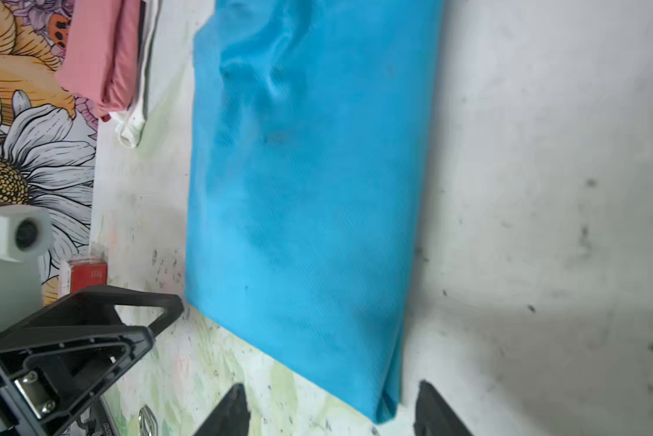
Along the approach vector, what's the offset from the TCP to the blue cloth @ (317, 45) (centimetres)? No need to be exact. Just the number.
10

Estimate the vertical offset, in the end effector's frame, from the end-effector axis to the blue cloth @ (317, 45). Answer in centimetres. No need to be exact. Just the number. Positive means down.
-10

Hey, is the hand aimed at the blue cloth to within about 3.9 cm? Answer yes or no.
no

